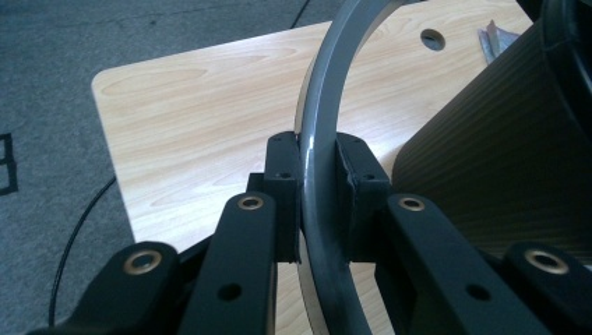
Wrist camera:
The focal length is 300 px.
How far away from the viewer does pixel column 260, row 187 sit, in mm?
88 mm
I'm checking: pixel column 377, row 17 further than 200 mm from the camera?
no
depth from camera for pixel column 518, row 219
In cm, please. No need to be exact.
25 cm
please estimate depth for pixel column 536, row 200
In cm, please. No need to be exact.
22 cm
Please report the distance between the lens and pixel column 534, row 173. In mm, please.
218 mm
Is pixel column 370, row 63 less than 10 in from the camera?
no
